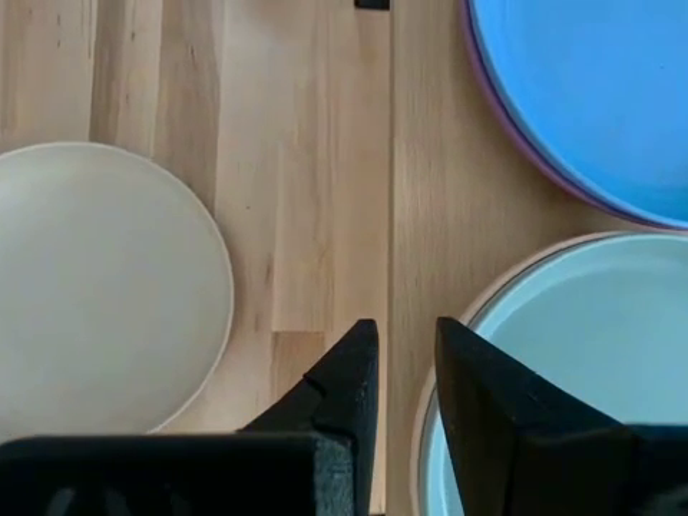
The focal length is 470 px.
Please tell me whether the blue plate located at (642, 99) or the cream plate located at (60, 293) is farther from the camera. The cream plate
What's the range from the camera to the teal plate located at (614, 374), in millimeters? 193 millimeters
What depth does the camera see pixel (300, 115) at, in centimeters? 35.1 centimeters
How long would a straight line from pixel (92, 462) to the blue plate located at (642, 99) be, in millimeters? 245 millimeters
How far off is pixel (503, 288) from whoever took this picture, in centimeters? 17.4 centimeters
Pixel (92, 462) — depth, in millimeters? 35 millimeters
